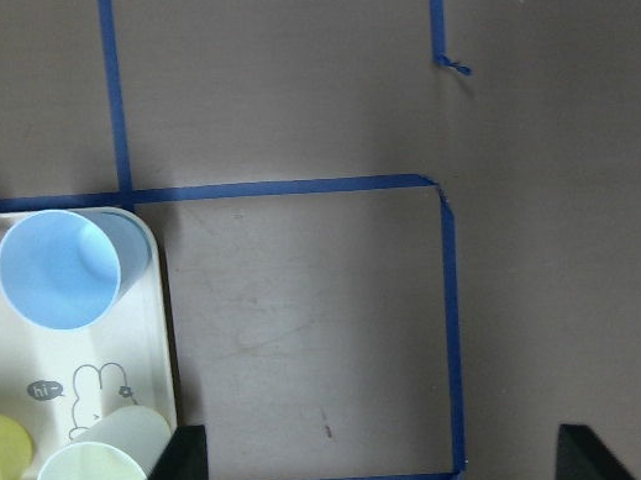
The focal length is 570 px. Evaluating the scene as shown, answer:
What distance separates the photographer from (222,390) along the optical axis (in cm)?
45.6

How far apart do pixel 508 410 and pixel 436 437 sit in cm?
6.0

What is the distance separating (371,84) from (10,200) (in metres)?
0.286

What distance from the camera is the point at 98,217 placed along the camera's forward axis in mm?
384

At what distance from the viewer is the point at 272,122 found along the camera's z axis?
0.425 m

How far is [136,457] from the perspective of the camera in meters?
0.382

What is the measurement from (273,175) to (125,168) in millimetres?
111

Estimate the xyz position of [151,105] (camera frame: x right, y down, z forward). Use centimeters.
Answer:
(-12.5, -10.0, 42.7)

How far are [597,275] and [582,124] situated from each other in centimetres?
11.6

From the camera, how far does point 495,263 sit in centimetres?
43.2

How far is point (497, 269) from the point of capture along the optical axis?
0.433 m

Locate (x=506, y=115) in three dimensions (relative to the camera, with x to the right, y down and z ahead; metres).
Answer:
(0.138, -0.092, 0.416)

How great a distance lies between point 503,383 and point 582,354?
0.065m

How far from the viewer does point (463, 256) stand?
0.432 meters

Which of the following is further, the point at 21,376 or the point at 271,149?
the point at 21,376

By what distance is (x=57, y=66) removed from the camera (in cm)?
42.6

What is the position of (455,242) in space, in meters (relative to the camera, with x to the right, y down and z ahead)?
(0.102, 0.002, 0.431)

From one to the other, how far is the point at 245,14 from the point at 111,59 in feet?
0.340

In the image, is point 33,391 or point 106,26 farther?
point 33,391

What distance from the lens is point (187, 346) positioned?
1.484ft

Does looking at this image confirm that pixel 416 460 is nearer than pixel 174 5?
No
